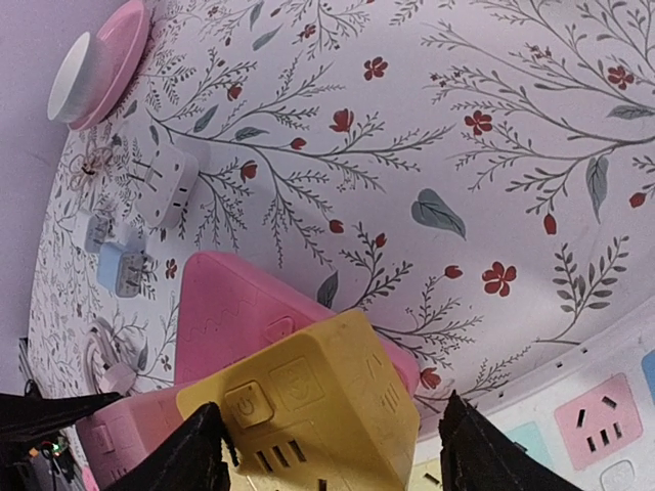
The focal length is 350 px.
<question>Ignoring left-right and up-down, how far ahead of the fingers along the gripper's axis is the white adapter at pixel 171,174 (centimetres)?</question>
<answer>about 18.8 centimetres</answer>
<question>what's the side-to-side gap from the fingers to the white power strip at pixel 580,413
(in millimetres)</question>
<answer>100 millimetres right</answer>
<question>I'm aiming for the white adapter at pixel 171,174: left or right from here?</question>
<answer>left</answer>
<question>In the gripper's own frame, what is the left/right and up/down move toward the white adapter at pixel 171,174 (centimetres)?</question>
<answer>12.4 centimetres left, then 2.9 centimetres up</answer>
